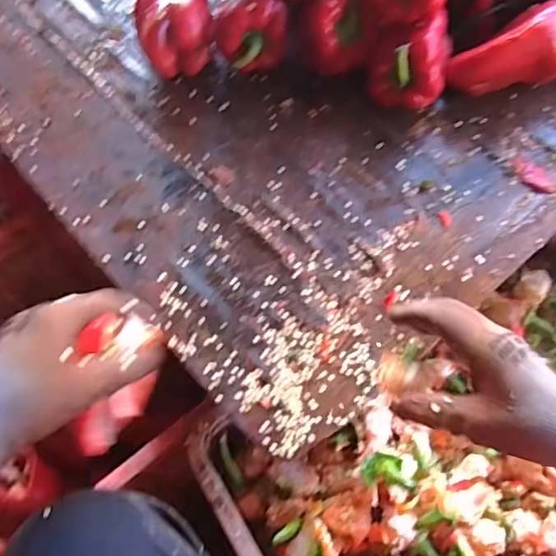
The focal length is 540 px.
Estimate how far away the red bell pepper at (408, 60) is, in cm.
58.3
